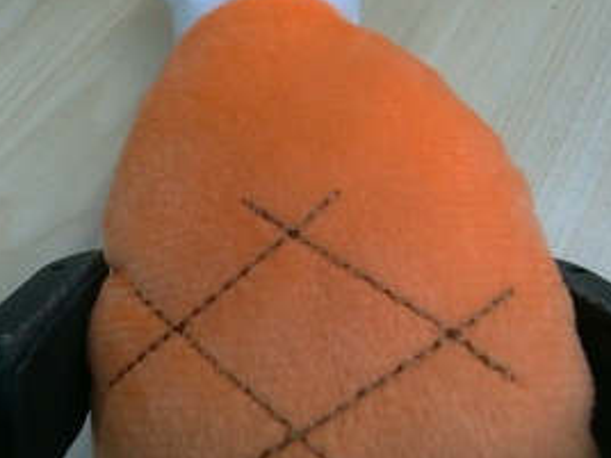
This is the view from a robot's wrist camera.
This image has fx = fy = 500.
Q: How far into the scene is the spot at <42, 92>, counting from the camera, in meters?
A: roughly 0.126m
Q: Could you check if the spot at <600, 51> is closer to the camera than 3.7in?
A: no
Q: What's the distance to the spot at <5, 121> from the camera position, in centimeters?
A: roughly 12.3cm
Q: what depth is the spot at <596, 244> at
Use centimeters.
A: roughly 12.1cm
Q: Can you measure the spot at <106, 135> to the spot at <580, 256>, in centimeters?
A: roughly 11.9cm
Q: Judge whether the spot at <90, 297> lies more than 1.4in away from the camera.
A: yes
